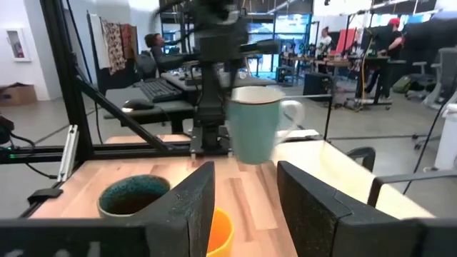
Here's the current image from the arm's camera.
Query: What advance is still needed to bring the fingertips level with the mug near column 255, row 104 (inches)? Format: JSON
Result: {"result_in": 9.5}
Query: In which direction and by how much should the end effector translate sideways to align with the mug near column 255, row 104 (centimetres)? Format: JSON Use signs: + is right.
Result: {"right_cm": 3.3}
